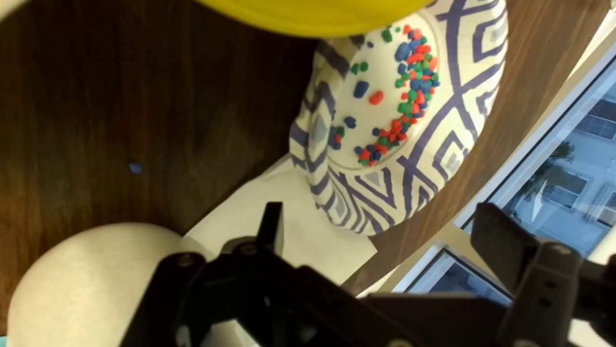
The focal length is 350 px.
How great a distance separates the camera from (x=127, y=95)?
141 mm

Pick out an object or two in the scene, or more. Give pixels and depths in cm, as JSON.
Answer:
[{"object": "plate", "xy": [462, 103], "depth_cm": 22.9}, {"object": "bowl", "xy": [317, 16], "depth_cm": 10.5}, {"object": "pale sheet", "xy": [313, 240], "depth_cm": 23.5}]

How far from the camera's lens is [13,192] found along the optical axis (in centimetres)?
13.5

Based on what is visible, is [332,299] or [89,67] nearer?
[332,299]

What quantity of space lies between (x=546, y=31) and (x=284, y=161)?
0.865 ft

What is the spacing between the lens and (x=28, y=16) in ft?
0.374

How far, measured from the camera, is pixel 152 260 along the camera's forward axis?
0.470 feet

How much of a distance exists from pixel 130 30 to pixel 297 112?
87mm

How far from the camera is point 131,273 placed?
5.22 inches

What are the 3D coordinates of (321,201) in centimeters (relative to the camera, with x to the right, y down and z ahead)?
(0.5, 1.3, 17.6)

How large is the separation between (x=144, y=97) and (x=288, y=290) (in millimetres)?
104

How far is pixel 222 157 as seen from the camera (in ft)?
0.585

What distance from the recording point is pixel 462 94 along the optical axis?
22.8 centimetres

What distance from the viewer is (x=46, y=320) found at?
0.122m

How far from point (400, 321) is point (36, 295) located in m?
0.134

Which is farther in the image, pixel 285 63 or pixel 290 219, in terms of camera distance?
pixel 290 219

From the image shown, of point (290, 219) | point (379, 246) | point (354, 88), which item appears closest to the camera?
point (354, 88)

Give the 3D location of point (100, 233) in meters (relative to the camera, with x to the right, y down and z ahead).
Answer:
(-0.089, 0.025, 0.150)
